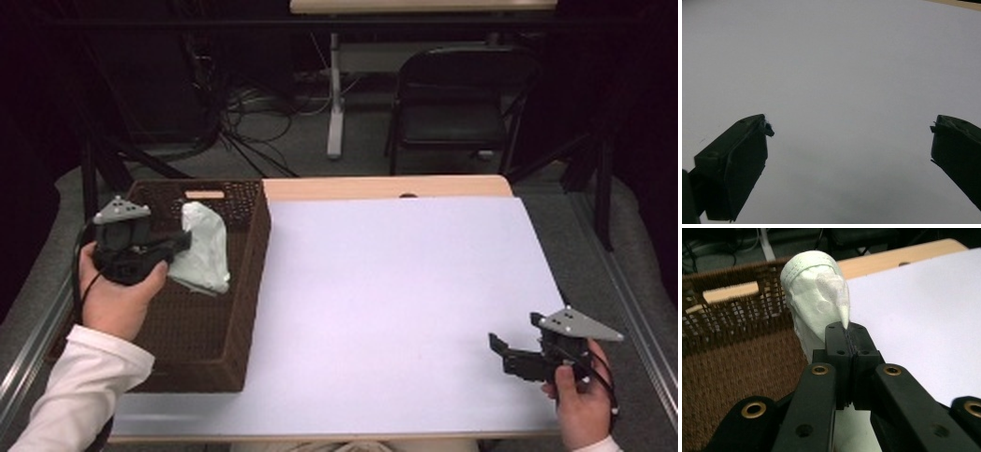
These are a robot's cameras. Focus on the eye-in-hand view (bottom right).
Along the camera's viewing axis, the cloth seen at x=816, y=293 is 13.0 cm out.
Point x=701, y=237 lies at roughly 169.1 cm from the camera.
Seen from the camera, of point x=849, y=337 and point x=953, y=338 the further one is point x=953, y=338.
